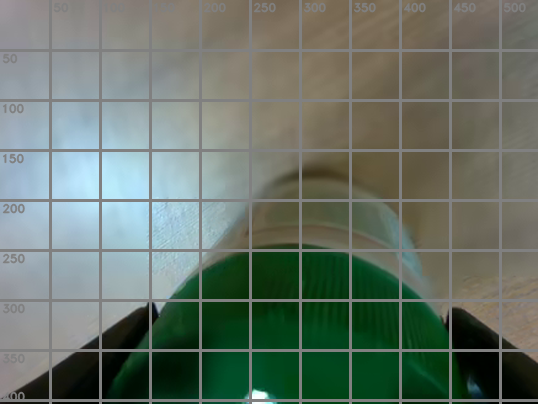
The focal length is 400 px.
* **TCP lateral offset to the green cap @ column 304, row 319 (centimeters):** 0.1 right
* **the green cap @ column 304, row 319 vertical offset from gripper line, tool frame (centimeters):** 2.4 up
